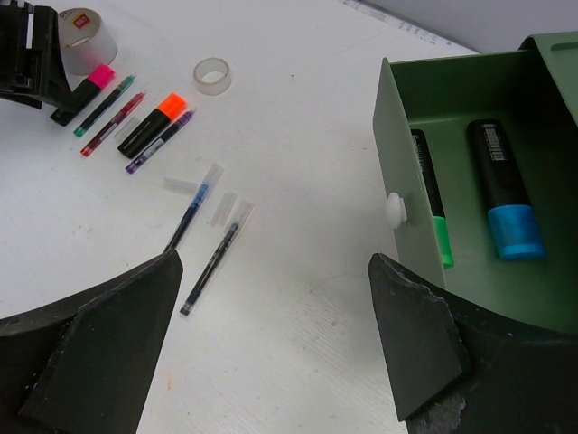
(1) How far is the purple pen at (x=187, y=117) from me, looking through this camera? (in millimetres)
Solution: 465
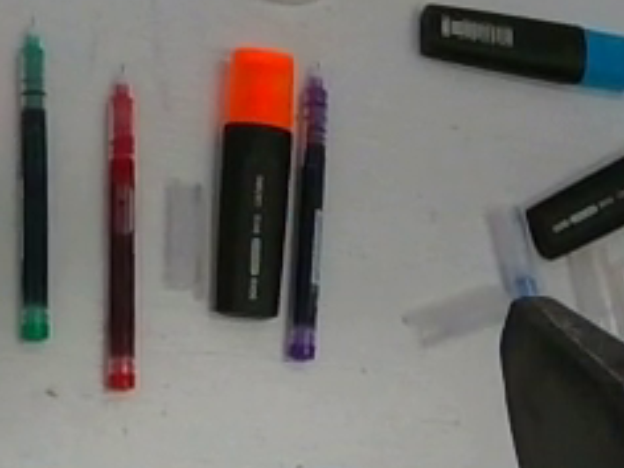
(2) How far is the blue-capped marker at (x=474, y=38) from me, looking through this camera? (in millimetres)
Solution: 442
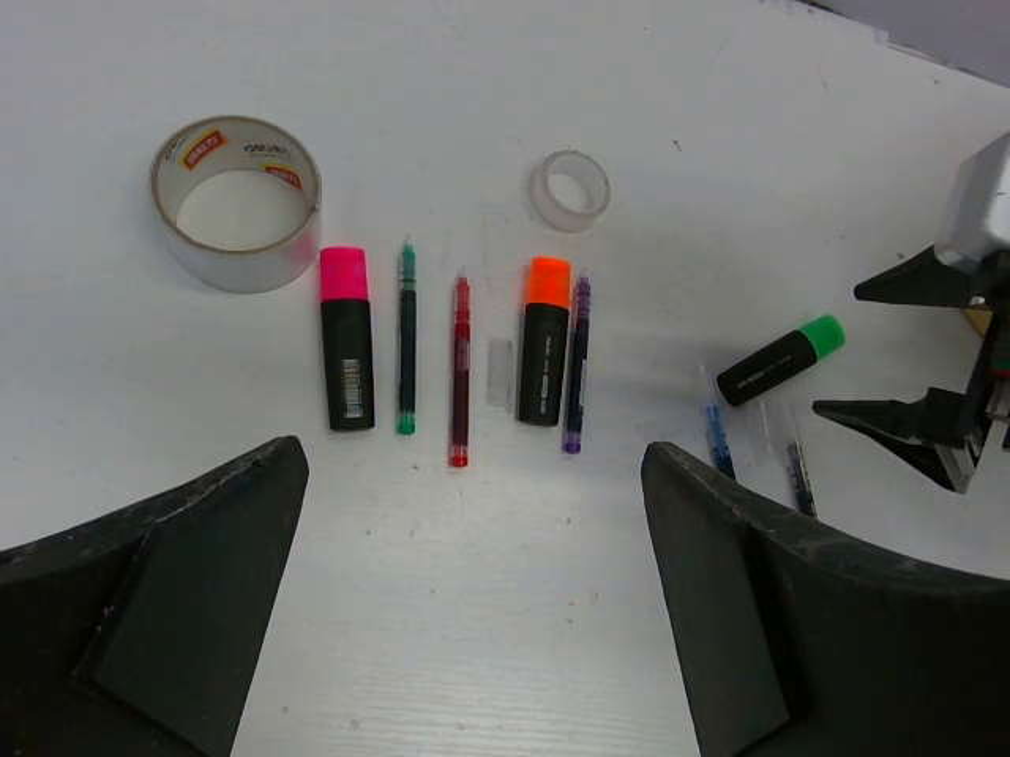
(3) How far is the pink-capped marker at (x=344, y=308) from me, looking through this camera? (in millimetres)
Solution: 343
